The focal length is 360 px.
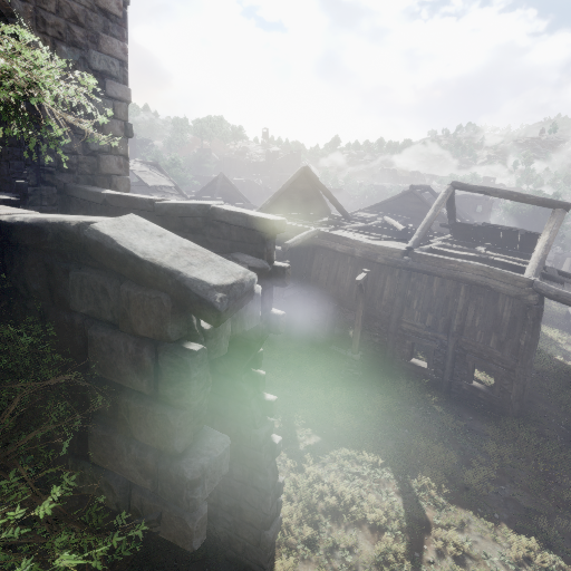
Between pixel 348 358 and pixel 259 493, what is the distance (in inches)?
346

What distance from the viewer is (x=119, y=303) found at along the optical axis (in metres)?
2.68

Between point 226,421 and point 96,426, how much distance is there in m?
4.33

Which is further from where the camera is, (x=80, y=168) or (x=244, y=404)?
(x=80, y=168)

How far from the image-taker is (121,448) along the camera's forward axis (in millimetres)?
2968

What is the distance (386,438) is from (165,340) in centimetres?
1149

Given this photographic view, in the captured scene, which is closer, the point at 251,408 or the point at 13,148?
the point at 251,408

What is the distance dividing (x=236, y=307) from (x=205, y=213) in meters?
3.86

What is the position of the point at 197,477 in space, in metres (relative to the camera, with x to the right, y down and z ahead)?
(-0.64, 1.39, 2.72)

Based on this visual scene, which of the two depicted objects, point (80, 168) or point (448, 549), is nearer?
point (80, 168)

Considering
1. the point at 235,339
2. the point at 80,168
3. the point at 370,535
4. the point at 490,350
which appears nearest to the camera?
the point at 235,339

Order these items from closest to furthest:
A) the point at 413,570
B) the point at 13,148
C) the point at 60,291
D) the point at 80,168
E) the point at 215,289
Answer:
1. the point at 215,289
2. the point at 60,291
3. the point at 80,168
4. the point at 413,570
5. the point at 13,148

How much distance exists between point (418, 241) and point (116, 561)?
14.9 m

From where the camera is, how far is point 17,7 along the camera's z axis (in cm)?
589

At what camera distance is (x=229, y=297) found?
2.32 m

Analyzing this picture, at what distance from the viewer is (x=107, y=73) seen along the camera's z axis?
24.7 feet

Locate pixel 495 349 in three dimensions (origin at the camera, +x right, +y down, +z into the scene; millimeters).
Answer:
(7935, 2371, 13576)

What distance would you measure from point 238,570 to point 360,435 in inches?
228

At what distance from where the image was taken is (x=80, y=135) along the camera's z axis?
291 inches

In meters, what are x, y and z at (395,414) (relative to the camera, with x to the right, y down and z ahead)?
(4.05, 4.69, 13.47)

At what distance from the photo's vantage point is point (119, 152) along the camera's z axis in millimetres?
8259

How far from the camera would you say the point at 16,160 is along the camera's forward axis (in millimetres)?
9829

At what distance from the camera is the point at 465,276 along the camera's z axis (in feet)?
45.2
